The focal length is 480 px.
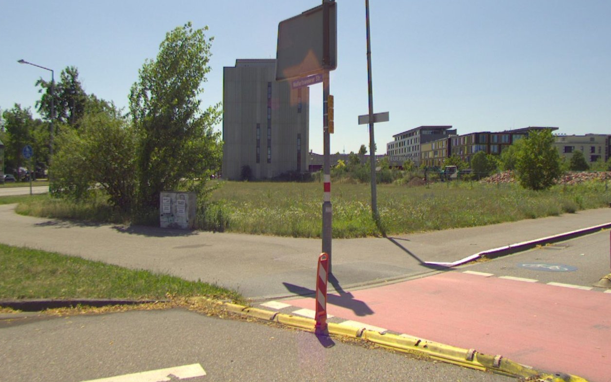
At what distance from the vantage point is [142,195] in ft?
48.8

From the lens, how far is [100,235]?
11.9 metres

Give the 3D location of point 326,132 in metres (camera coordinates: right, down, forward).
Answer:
(0.33, -0.93, 7.96)

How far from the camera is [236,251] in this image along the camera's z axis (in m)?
9.69

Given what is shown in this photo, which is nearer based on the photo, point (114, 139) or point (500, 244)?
point (500, 244)

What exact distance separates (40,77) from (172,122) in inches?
1236

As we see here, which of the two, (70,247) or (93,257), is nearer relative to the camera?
(93,257)

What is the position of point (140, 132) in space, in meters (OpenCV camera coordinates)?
(-5.04, -1.71, 14.38)

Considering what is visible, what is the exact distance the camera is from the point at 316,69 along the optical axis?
323 inches

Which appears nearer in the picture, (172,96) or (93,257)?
(93,257)

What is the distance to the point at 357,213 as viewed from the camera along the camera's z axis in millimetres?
15039

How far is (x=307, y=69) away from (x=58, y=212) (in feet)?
38.6

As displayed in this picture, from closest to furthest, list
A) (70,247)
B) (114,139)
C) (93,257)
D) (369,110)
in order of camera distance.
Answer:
(93,257) → (70,247) → (369,110) → (114,139)

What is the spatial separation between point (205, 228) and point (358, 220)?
411 centimetres

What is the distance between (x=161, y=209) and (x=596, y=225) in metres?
13.3

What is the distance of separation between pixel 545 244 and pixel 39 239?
1222 centimetres

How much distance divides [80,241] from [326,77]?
273 inches

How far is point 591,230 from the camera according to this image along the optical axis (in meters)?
15.1

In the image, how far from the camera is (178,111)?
15.9m

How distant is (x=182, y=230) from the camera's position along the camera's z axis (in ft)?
41.6

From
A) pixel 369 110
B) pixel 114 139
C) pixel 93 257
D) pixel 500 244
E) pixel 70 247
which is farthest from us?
pixel 114 139

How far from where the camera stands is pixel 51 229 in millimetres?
13030

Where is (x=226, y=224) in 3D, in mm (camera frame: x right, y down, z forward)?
(-2129, 869, 12800)
